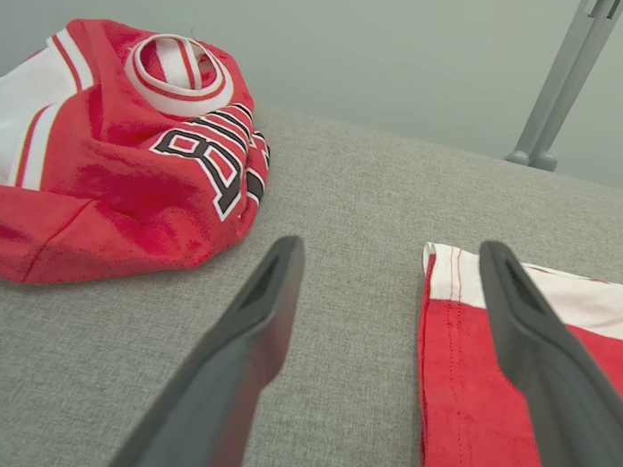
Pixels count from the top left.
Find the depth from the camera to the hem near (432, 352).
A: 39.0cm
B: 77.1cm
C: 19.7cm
C

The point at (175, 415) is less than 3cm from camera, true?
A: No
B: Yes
A

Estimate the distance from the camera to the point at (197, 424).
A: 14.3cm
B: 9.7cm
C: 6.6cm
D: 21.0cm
C

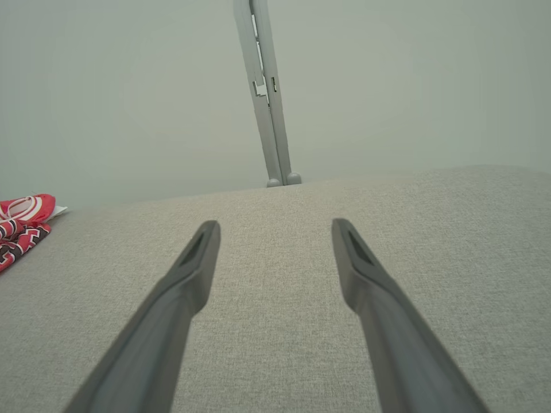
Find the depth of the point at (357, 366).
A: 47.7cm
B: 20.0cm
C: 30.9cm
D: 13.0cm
B

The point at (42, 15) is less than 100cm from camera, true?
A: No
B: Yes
B

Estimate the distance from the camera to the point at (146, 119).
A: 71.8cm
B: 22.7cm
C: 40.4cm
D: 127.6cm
A

